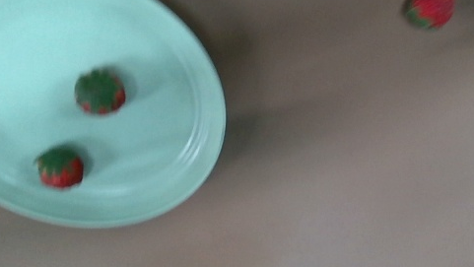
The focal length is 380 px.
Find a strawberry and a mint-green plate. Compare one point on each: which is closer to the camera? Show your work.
Strawberry: pixel (61, 166), depth ≈ 28.4 cm
Mint-green plate: pixel (41, 22), depth ≈ 24.0 cm
Comparison: 24.0 < 28.4
Closer to the camera: mint-green plate
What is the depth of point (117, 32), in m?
0.251
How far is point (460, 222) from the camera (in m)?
0.448
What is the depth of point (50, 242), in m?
0.352
